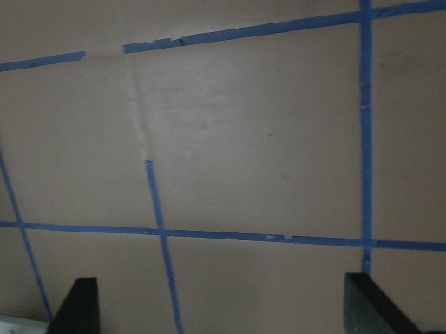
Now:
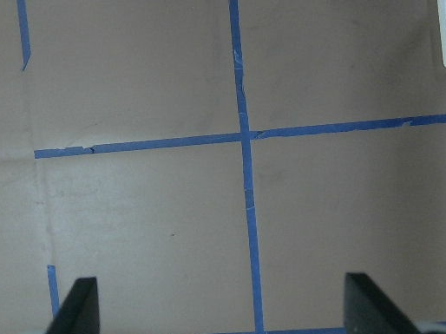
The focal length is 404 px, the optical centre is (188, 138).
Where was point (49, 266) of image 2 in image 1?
[146, 162]
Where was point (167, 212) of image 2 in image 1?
[265, 110]
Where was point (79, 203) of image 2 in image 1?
[171, 99]
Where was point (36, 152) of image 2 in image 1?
[125, 46]
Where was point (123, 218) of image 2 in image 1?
[217, 115]
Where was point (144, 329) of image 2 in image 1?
[241, 226]
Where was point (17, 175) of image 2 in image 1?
[110, 71]
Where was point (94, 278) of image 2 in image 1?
on the gripper
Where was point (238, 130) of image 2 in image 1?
[356, 8]
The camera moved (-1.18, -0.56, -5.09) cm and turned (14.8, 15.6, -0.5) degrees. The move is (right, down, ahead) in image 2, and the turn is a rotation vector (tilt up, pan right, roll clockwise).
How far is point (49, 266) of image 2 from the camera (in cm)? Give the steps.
Same point in image 1: (146, 162)
Lens distortion: small
Corrected for the turn = (146, 162) rotated by (-14.8, -15.6, 0.5) degrees = (22, 276)
Shift in x = 22 - 49 = -27 px
Pixels from centre = 22 - 188 = -166 px
Depth = (focal length · move right - pixels from centre · move ahead) / shift = (404 · (-1.18) - (-166) · (-5.09)) / (-27) = (-476.72 - 844.94) / (-27) = -1321.66 / (-27) = 49.0 cm
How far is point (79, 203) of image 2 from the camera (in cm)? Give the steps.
Same point in image 1: (171, 99)
Lens distortion: small
Corrected for the turn = (171, 99) rotated by (-14.8, -15.6, 0.5) degrees = (55, 205)
Shift in x = 55 - 79 = -24 px
Pixels from centre = 55 - 188 = -133 px
Depth = (focal length · move right - pixels from centre · move ahead) / shift = (404 · (-1.18) - (-133) · (-5.09)) / (-24) = (-476.72 - 676.97) / (-24) = -1153.69 / (-24) = 48.1 cm
